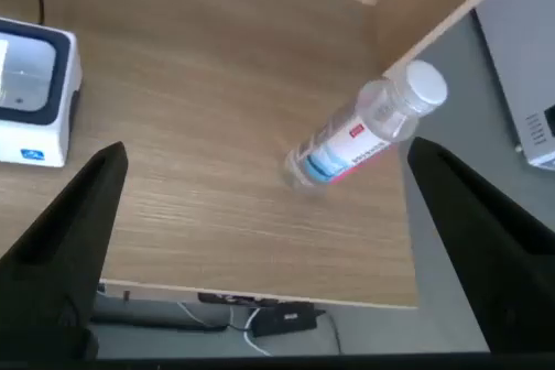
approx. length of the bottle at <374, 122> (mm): 192
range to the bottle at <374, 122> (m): 0.302
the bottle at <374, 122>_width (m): 0.050
